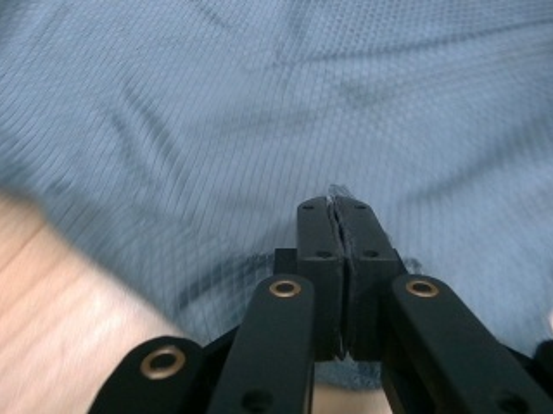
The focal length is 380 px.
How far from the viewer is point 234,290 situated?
96 mm

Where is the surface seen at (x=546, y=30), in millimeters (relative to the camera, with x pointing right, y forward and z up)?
(104, 138, 68)

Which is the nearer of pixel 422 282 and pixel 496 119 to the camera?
pixel 422 282

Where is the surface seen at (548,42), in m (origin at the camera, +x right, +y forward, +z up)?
(0.102, 0.135, 0.062)

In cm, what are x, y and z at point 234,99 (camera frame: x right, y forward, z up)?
(-1.6, 14.1, 4.0)

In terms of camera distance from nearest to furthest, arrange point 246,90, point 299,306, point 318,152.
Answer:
point 299,306 → point 318,152 → point 246,90

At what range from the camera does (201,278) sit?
111 millimetres

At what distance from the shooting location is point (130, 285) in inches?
4.58

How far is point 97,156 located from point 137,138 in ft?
0.048

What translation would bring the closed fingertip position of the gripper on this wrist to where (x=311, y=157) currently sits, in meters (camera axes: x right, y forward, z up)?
(-0.004, 0.002, 0.023)

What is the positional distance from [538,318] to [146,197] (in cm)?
11.8

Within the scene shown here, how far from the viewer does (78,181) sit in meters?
0.131

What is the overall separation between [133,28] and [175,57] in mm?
25

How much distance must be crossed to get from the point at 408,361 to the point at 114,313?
0.087 metres

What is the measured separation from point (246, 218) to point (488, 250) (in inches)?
2.52

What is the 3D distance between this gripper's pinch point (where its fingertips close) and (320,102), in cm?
4.4

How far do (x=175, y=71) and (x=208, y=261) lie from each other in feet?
0.258

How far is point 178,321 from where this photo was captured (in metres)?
0.107

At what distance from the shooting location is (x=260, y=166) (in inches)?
4.53

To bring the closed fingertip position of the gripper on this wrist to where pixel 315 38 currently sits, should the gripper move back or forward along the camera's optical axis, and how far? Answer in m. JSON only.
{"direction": "forward", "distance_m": 0.037}

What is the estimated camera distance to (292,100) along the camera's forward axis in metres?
0.127

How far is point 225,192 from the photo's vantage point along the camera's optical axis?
123 millimetres

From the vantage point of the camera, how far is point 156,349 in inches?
2.47

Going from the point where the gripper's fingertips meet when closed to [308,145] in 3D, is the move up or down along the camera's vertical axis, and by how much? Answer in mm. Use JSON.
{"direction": "up", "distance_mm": 27}

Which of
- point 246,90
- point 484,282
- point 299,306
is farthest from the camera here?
point 246,90

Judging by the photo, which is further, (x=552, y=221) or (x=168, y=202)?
(x=168, y=202)

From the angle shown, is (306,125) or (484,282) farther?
(306,125)
